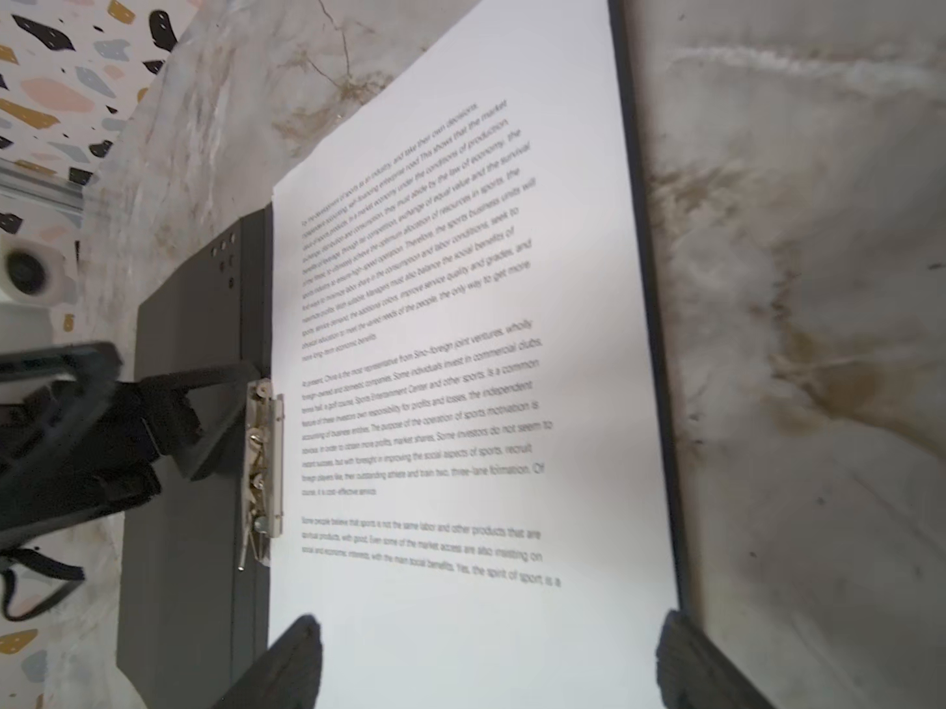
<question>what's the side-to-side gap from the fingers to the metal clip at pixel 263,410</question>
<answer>left: 0.128 m</answer>
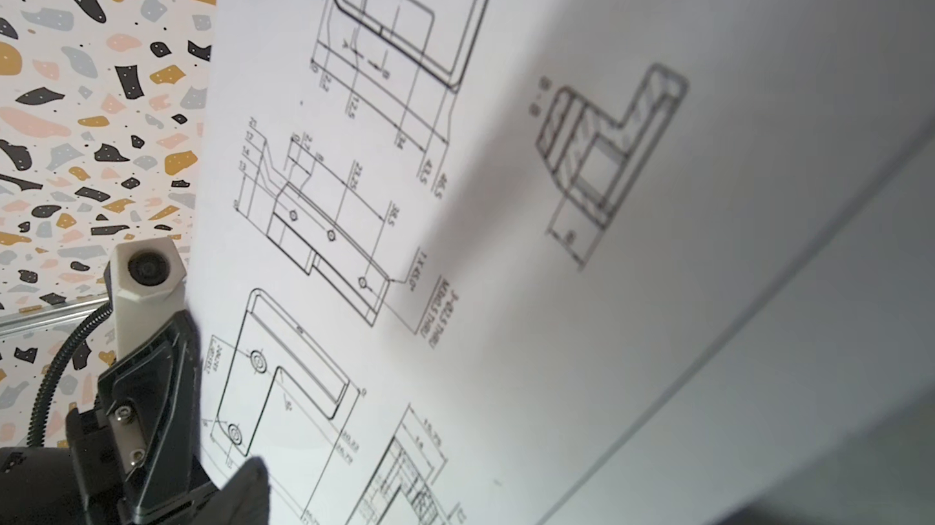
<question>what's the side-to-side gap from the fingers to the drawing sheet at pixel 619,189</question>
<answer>right: 0.028 m</answer>
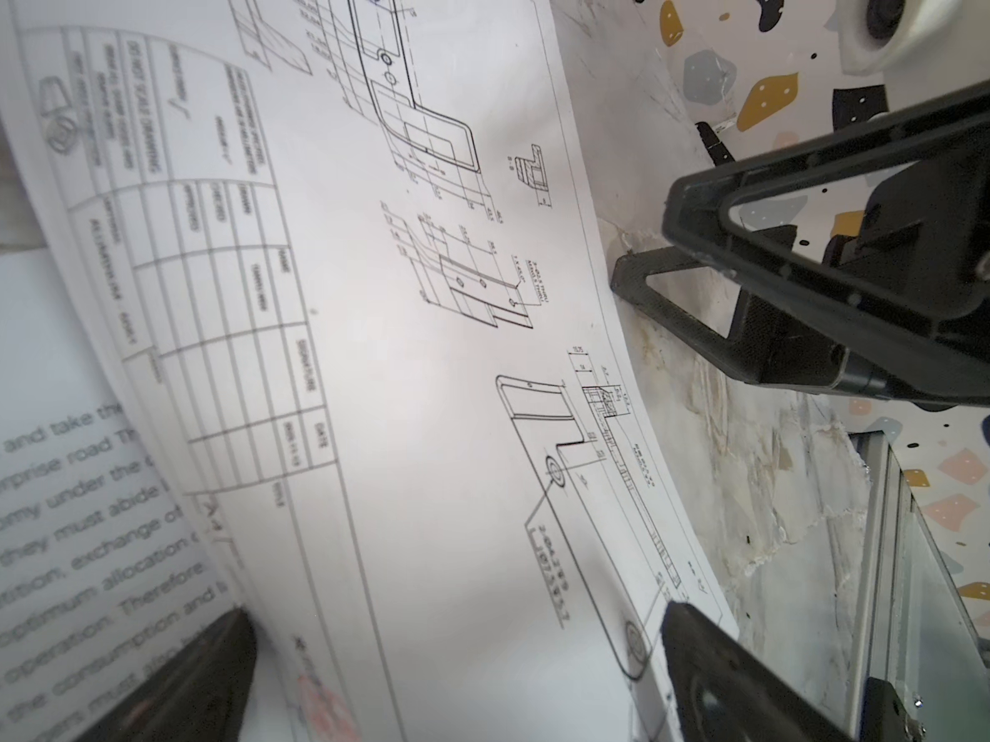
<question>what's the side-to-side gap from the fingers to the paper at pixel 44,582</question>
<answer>left: 0.080 m</answer>
